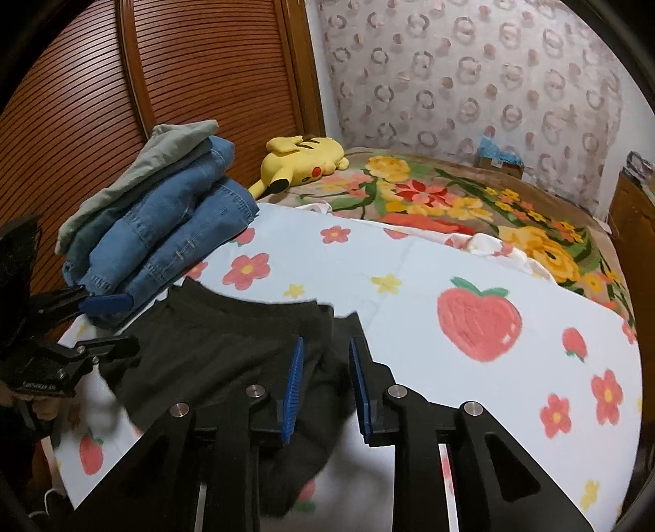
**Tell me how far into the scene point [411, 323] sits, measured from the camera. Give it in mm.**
183 mm.

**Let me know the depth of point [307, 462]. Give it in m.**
0.120 m.

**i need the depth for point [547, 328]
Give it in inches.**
6.2 in.

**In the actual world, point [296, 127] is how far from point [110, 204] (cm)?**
105.4 cm.

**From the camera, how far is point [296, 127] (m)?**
1.025 m.

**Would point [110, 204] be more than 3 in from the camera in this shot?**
Yep.

